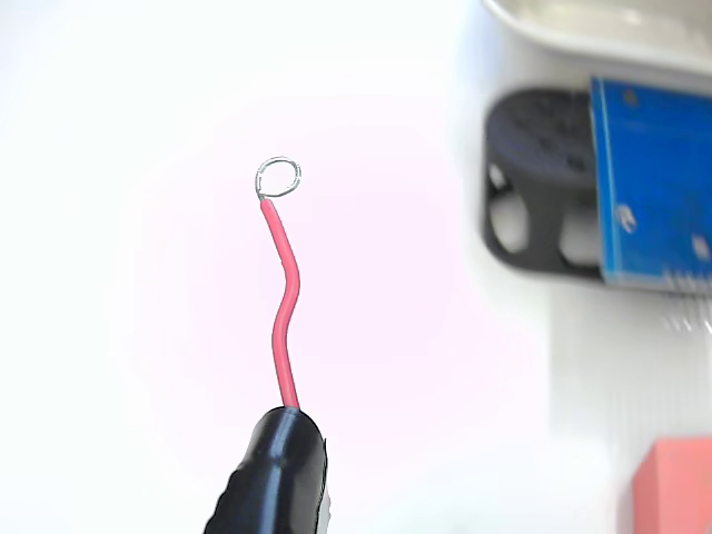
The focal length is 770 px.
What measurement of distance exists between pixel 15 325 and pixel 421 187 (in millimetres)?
252

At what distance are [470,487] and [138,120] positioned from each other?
1.053ft

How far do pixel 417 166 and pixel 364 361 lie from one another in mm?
129

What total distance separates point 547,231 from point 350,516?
0.18m

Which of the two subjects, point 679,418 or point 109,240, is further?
point 109,240

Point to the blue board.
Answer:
(654, 184)

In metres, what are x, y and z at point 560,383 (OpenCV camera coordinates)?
(0.089, 0.055, 0.363)

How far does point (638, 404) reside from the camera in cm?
35.3

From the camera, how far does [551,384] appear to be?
363 mm

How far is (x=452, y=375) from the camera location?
37.0 centimetres

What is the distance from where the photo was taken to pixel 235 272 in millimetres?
413

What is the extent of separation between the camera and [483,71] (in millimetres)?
487

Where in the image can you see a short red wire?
[285,312]

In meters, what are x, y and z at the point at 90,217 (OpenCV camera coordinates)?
(-0.176, -0.032, 0.441)

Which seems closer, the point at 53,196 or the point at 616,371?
the point at 616,371

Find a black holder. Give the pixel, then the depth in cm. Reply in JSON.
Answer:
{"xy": [533, 190], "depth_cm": 38.0}

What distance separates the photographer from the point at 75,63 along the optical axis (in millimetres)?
528

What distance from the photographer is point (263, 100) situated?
1.593 feet

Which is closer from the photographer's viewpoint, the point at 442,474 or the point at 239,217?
the point at 442,474

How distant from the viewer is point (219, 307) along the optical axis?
40.0 centimetres
